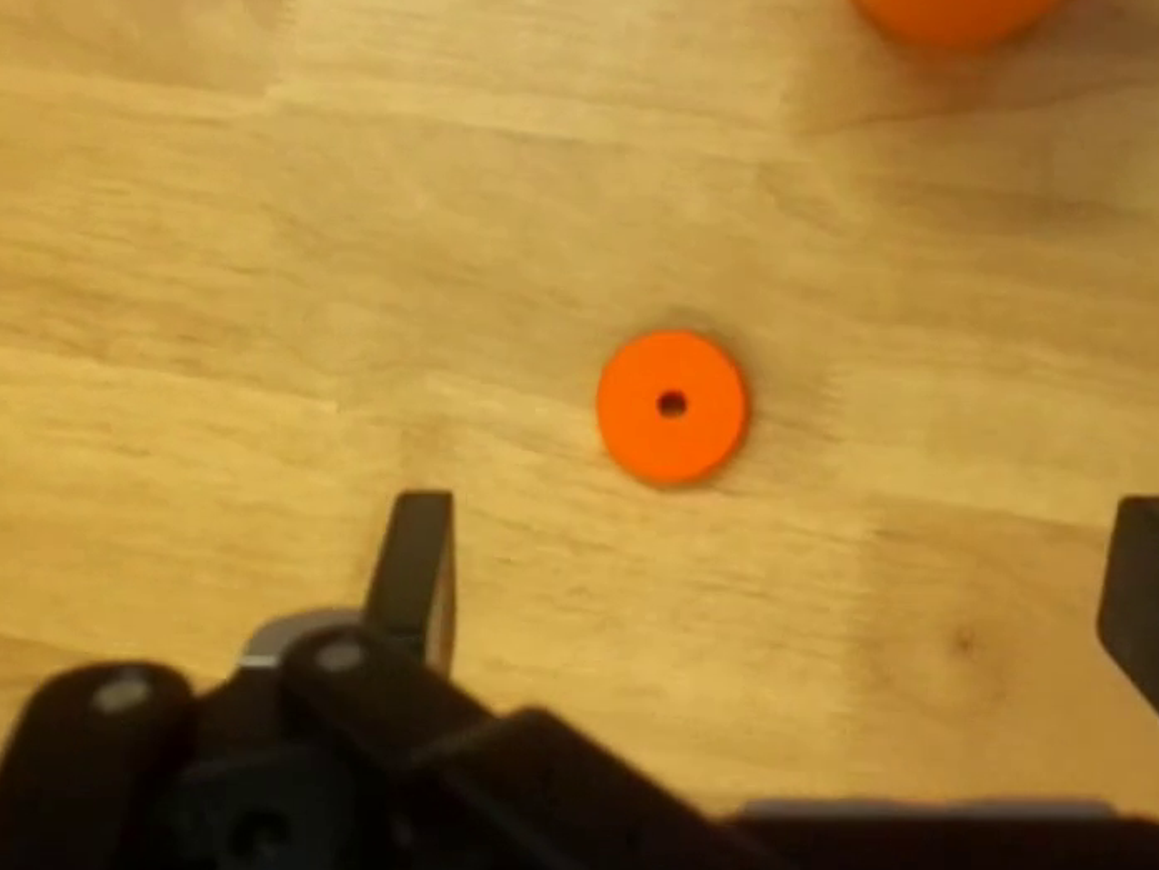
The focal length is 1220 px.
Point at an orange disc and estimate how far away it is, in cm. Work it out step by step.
Position in the image: (674, 383)
Edges: (672, 331), (672, 484)
Apparent size = 484 − 331 = 153 px
Actual size ≈ 3.6 cm
Depth = focal length × actual size / apparent size = 1220 × 3.6 / 153 = 28.7 cm
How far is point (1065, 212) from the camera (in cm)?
28.8
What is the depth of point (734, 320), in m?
0.299
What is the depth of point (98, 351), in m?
0.324
